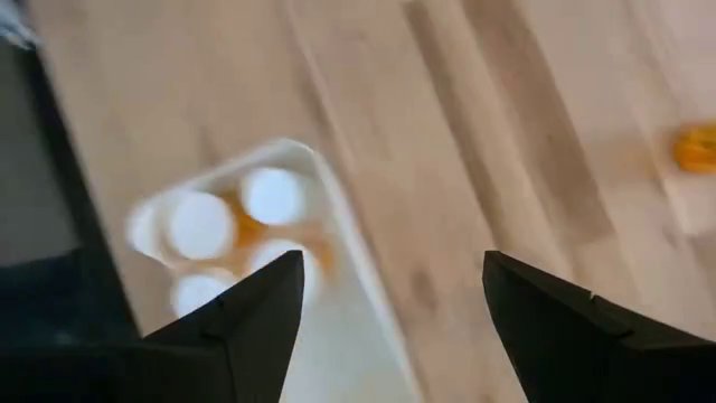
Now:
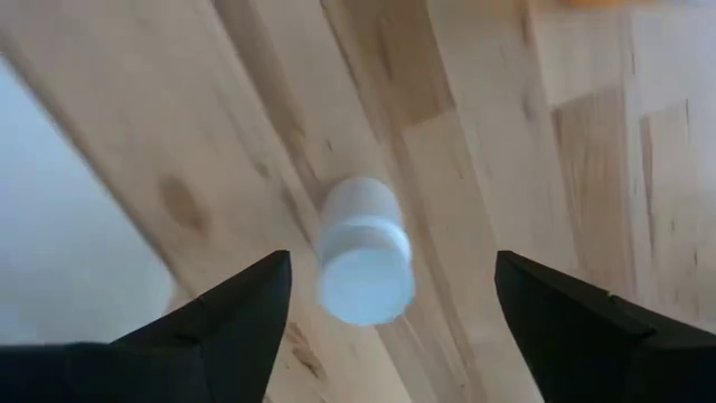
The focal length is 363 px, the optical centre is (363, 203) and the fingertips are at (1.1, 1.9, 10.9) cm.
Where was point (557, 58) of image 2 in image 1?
[689, 204]
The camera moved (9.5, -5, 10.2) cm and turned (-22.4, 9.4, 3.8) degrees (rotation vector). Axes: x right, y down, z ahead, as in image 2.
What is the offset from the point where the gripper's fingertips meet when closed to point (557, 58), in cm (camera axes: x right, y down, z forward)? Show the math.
Same point in image 1: (689, 204)
Lens distortion: small
Corrected for the turn = (689, 204) rotated by (22.4, -9.4, -3.8) degrees = (611, 44)
Shift in x = 611 - 557 = 54 px
Pixels from centre = 611 - 363 = 248 px
Depth = (focal length * move right - pixels from centre * move ahead) / shift = (363 * 9.5 - 248 * 10.2) / 54 = (3448.5 - 2529.6) / 54 = 918.9 / 54 = 17.0 cm
Right of the camera = (x - centre x) * depth / focal length = (557 - 363) * 17.0 / 363 = 9.1 cm
Down from the camera = (y - centre y) * depth / focal length = (58 - 203) * 17.0 / 363 = -6.8 cm
From the fingertips = (right, down, depth) - fingertips = (9.1, -6.8, 17.0) - (1.1, 1.9, 10.9) = (8.0, -8.7, 6.1) cm
Is that point where the fingertips would close? no
